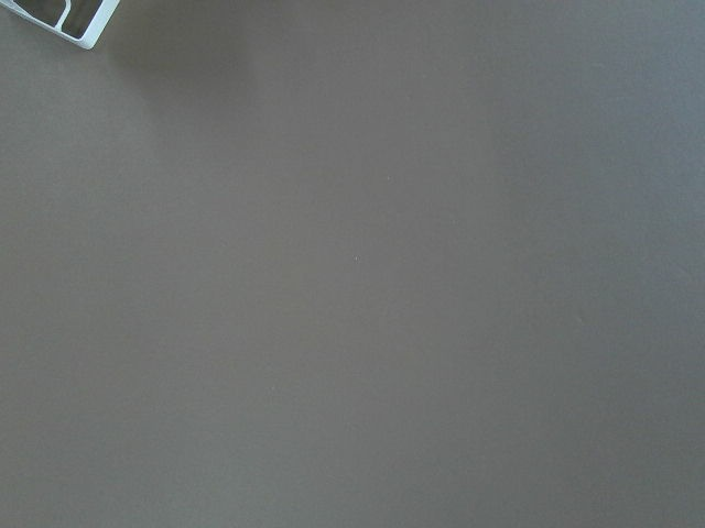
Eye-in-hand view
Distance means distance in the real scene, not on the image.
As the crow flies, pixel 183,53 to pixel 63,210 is 15.5 centimeters.
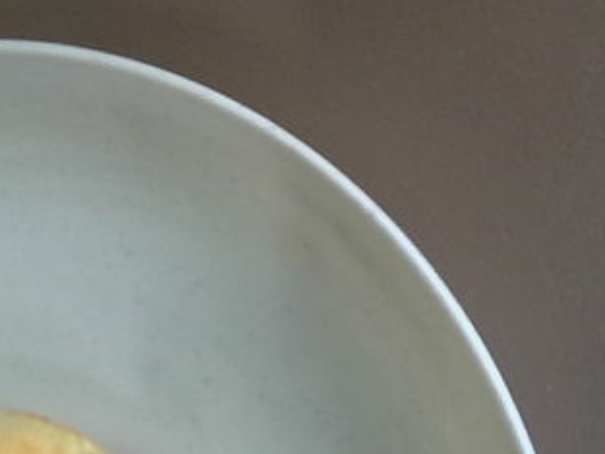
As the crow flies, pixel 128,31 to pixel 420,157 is 6.2 centimeters.
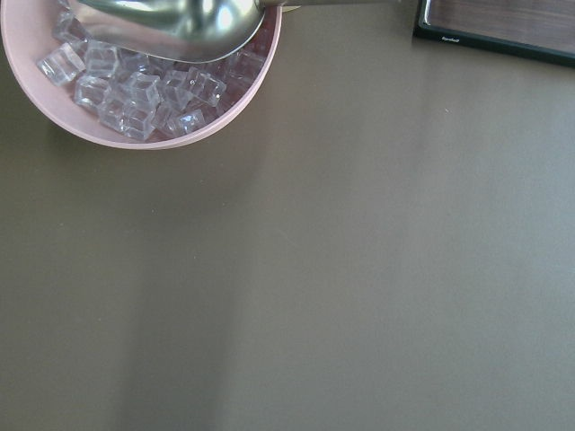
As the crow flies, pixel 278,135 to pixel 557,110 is 25.7 centimeters.
